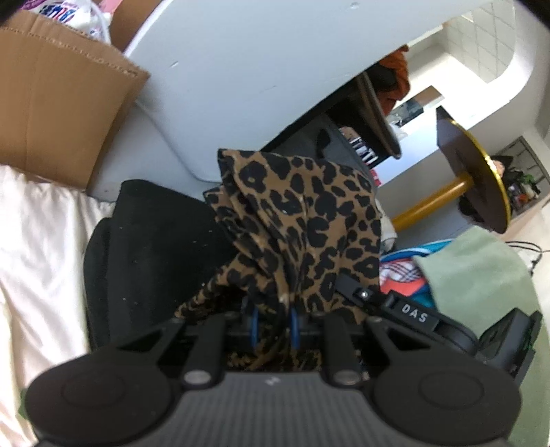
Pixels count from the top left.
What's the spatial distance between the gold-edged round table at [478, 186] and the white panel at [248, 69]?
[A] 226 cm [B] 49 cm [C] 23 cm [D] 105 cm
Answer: [D] 105 cm
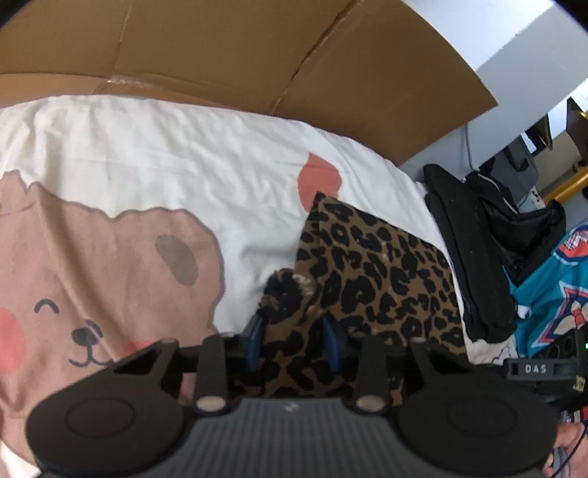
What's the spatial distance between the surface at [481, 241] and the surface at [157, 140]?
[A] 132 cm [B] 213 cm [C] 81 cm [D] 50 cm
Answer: [D] 50 cm
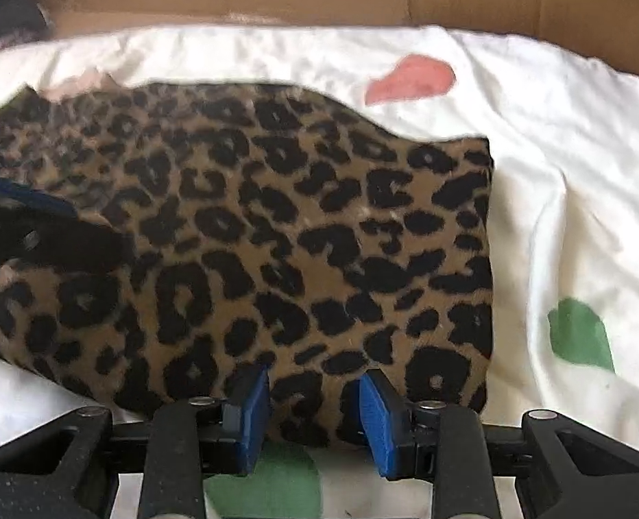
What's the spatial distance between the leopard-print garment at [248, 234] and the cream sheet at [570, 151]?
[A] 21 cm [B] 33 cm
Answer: [A] 21 cm
